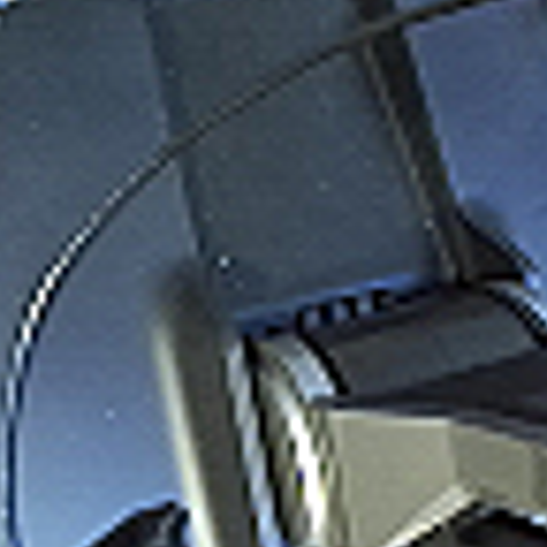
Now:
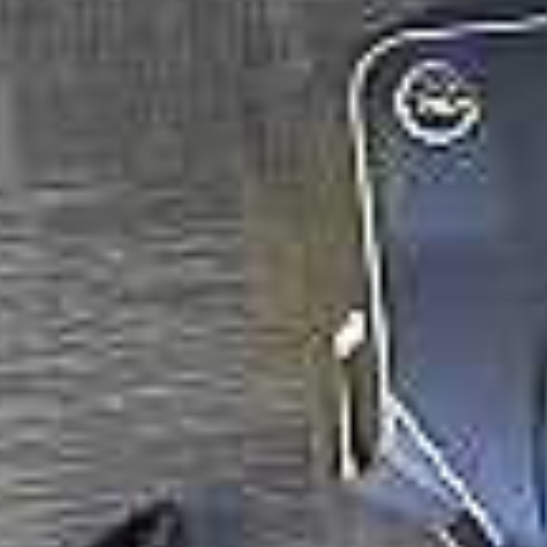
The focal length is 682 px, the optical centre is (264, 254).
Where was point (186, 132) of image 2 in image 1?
out of view
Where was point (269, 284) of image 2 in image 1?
out of view
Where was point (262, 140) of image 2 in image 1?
out of view
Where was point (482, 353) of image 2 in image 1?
out of view
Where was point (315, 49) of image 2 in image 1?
out of view
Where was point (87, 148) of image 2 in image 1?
out of view
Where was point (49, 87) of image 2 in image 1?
out of view
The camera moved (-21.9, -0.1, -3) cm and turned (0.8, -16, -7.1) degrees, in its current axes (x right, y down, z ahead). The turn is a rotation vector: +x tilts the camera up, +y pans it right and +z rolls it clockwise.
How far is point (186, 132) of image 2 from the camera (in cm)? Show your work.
Same point in image 1: out of view, so can't triangulate
Estimated depth ≈ 70.2 cm
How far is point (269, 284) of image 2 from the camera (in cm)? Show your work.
Same point in image 1: out of view, so can't triangulate
Estimated depth ≈ 69.8 cm
